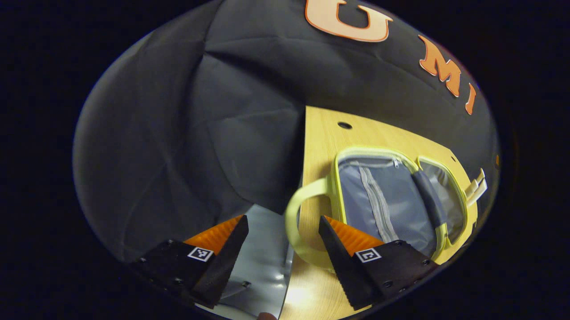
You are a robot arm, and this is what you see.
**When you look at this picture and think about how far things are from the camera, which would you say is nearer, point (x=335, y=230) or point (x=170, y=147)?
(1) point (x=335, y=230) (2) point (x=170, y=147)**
(1)

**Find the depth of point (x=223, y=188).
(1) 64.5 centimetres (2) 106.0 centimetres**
(1)

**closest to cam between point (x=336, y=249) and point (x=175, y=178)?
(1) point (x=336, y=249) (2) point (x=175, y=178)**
(1)

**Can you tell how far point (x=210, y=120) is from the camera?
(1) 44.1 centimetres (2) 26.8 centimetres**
(1)

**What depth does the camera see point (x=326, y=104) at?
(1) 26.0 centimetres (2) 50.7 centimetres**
(2)

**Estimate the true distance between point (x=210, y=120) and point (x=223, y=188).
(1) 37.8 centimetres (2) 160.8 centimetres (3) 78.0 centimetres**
(1)

